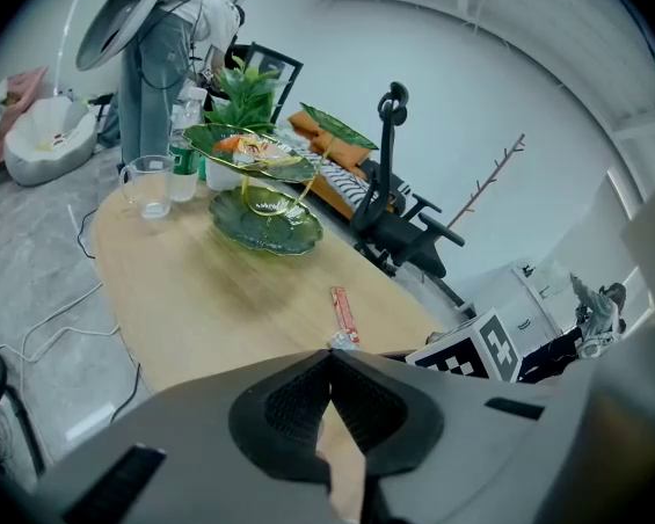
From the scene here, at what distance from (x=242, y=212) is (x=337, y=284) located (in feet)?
0.878

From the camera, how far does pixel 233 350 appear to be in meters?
0.192

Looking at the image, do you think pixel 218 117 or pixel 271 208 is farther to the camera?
pixel 271 208

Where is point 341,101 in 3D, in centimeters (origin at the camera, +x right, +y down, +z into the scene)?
(16.1, -191.1, 164.3)

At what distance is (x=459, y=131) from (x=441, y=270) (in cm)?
151.3

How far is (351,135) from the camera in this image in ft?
0.847

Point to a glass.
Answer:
(147, 186)

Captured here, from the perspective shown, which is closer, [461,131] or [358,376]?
[358,376]

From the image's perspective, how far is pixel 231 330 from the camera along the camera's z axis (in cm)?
20.8

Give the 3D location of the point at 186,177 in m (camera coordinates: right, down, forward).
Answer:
(-0.291, -0.172, 0.283)

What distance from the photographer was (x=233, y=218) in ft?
1.110

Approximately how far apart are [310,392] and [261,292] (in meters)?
0.214

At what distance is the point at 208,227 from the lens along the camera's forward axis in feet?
1.004

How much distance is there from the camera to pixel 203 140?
188mm

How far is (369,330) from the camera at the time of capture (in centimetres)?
32.2

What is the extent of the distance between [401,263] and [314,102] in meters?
2.313

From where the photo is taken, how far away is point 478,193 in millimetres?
1230

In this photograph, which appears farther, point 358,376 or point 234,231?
point 234,231
